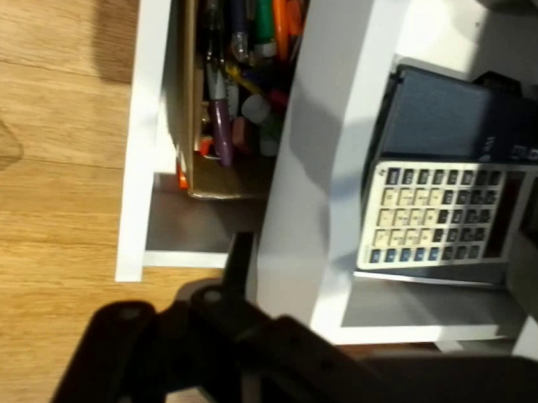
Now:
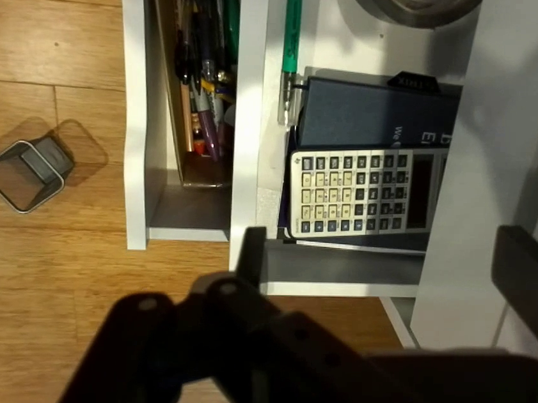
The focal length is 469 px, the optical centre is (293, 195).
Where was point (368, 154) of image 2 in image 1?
[461, 168]
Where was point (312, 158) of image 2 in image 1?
[399, 170]
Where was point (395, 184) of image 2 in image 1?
[482, 205]
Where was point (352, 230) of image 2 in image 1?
[426, 260]
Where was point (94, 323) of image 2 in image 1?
out of view
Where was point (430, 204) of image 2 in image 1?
[513, 229]
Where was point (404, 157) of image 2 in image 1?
[497, 174]
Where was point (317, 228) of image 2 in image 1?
[388, 258]
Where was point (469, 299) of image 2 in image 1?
out of view
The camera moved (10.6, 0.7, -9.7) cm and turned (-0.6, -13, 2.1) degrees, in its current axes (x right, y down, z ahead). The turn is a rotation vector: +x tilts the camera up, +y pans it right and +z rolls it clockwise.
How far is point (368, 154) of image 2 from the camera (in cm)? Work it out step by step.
In image 1: (461, 168)
Lens distortion: small
With the camera's turn undone = (461, 168) rotated by (0.6, 13, -2.1) degrees = (593, 151)
Parallax in x = 593 - 368 = 225 px
Pixels from centre = 593 - 293 = 300 px
Depth = (focal length × move right - pixels from centre × move ahead) / parallax = (469 × 10.6 - 300 × (-9.7)) / 225 = (4971.4 - (-2910)) / 225 = 7881.4 / 225 = 35.0 cm
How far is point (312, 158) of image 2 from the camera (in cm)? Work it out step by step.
In image 1: (399, 170)
Lens distortion: small
With the camera's turn undone = (399, 170) rotated by (0.6, 13, -2.1) degrees = (518, 157)
Parallax in x = 518 - 312 = 206 px
Pixels from centre = 518 - 293 = 225 px
Depth = (focal length × move right - pixels from centre × move ahead) / parallax = (469 × 10.6 - 225 × (-9.7)) / 206 = (4971.4 - (-2182.5)) / 206 = 7153.9 / 206 = 34.7 cm
